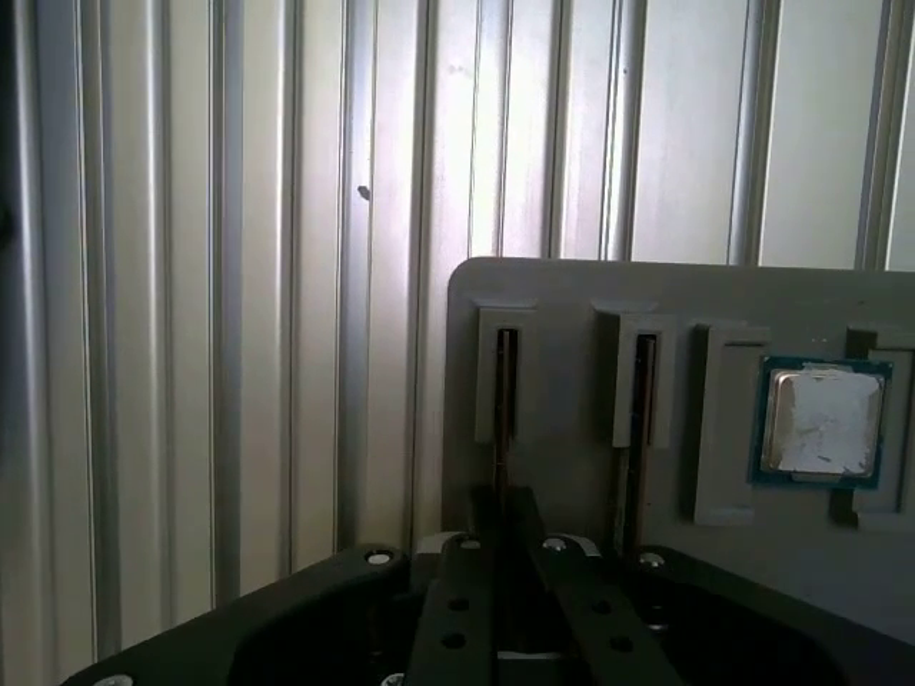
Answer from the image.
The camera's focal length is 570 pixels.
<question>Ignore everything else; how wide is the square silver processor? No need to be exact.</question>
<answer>3 centimeters</answer>
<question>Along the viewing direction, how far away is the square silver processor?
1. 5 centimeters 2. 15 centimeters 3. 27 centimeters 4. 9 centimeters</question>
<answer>2.</answer>
